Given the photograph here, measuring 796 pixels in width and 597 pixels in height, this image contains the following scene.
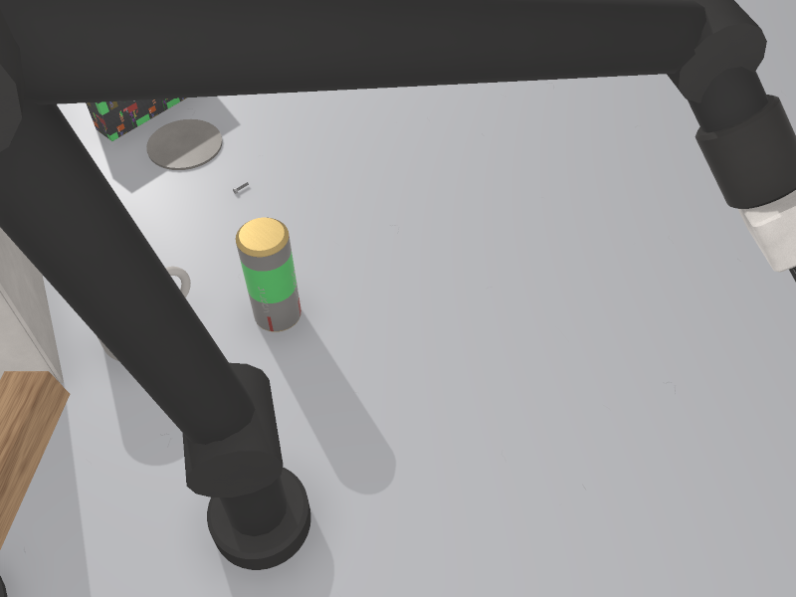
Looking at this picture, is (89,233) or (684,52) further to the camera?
(684,52)

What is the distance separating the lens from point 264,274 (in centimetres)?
76.9

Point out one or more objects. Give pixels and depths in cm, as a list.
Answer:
- can (269, 273): 76.8 cm

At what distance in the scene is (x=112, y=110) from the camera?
102.4cm

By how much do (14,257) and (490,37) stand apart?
570 mm

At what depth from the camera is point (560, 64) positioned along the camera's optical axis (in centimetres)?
48.7

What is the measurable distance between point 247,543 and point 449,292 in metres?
0.366

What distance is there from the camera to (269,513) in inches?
25.57

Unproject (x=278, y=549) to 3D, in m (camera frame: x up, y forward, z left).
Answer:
(-0.219, 0.666, 0.104)

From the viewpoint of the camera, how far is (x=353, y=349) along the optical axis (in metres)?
0.837

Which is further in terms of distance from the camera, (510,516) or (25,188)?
(510,516)

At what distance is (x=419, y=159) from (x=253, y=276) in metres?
0.349

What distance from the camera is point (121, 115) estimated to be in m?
1.039

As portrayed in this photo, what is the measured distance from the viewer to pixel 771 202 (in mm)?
614

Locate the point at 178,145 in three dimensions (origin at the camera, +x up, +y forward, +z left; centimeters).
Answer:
(20.8, 103.9, 29.8)

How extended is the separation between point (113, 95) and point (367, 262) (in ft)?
1.932

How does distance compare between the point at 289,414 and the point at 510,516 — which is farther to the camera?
the point at 289,414

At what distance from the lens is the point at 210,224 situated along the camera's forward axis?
95.4 cm
